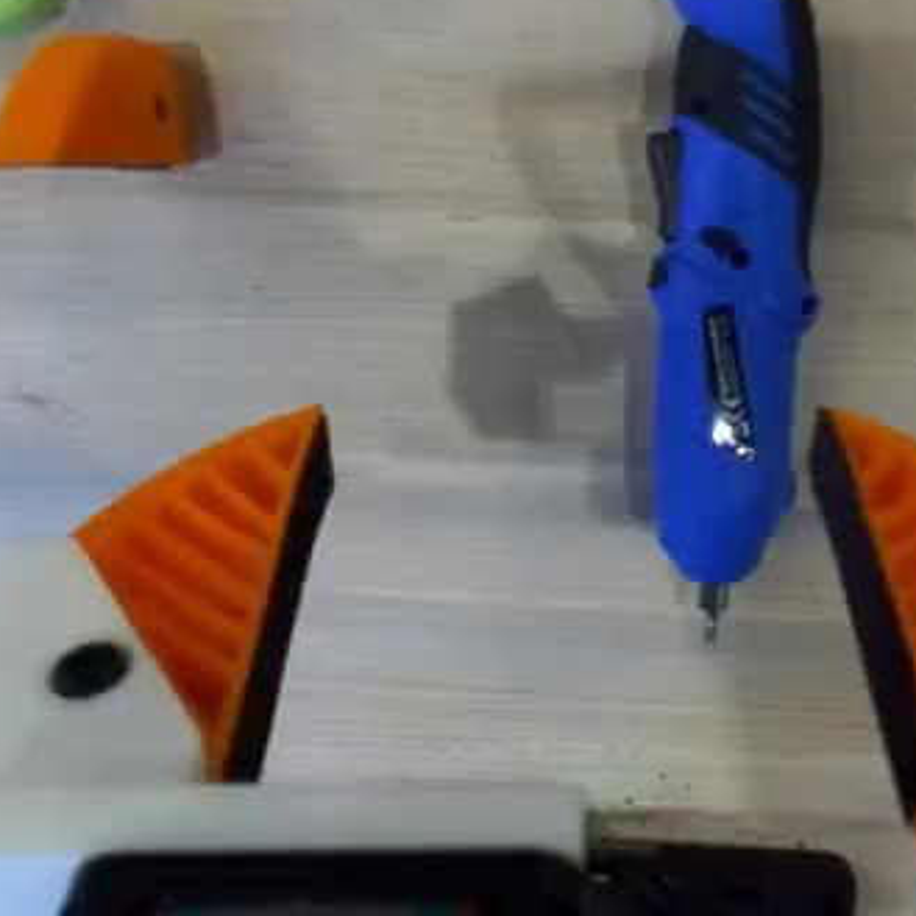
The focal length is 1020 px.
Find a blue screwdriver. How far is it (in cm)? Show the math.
Location: (739, 146)
Edge pixels: (652, 292), (814, 292)
Size in the image = 814 - 652 = 162 px
Real size: about 5.1 cm
Depth = focal length * real size / size in the image = 1020 * 5.1 / 162 = 32.1 cm
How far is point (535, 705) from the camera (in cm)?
39.7
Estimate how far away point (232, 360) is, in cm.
36.9
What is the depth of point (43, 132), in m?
0.270
